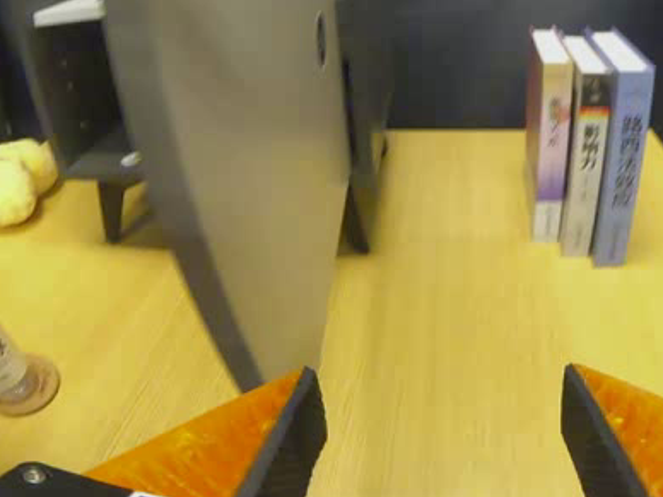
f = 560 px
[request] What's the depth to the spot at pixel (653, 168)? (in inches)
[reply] Close to 25.8 in.
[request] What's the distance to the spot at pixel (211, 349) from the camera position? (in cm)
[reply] The camera is 50.6 cm from the spot at pixel (211, 349).
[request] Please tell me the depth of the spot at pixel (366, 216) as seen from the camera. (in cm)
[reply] I'd estimate 62.0 cm.
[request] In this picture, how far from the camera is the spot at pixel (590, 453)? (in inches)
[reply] The camera is 4.5 in from the spot at pixel (590, 453).
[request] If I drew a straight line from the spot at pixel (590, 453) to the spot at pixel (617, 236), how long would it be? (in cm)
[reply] Somewhere around 46.2 cm.
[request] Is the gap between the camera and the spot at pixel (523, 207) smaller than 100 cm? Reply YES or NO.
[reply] YES.
